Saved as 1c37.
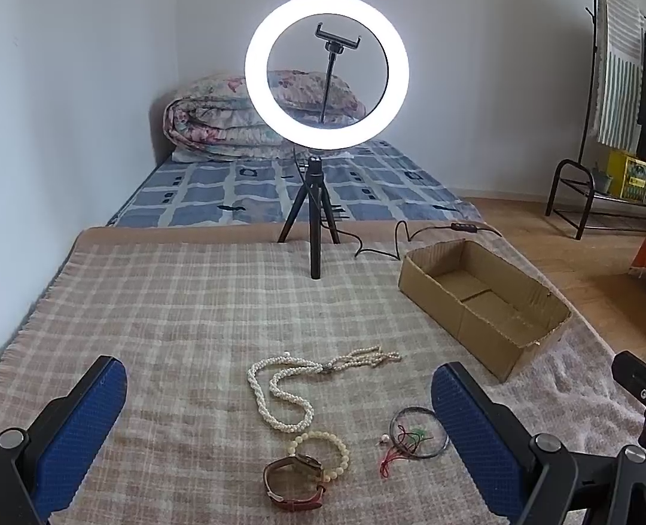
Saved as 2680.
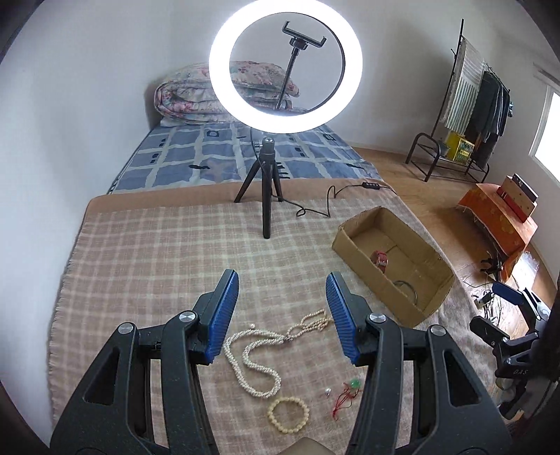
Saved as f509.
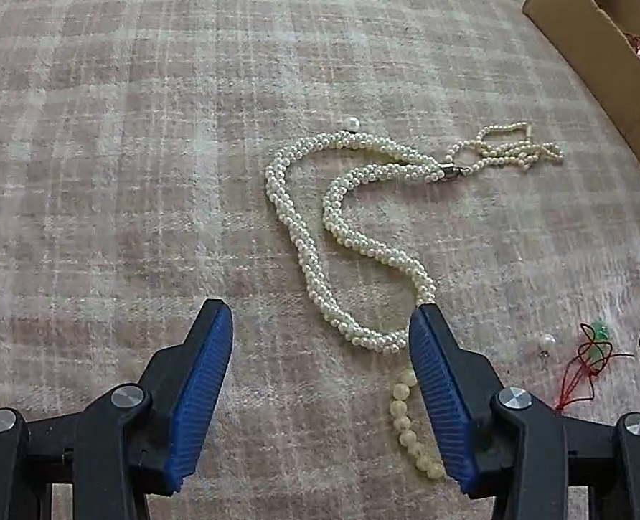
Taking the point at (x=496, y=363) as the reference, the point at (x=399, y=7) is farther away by 7.0 centimetres.
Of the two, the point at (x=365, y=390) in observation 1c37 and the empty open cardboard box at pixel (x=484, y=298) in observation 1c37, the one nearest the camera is the point at (x=365, y=390) in observation 1c37.
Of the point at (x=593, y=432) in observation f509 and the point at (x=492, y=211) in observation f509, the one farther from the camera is the point at (x=492, y=211) in observation f509.
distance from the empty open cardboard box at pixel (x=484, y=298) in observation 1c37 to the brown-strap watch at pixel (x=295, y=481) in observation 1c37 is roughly 44.1 centimetres
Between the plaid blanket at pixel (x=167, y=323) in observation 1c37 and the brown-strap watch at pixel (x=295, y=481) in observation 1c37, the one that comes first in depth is the brown-strap watch.
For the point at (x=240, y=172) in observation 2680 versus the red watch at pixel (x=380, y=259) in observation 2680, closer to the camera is the red watch at pixel (x=380, y=259) in observation 2680.
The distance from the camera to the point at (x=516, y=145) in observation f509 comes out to 25.4 centimetres.
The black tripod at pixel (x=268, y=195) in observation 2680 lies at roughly 44.5 centimetres from the camera.
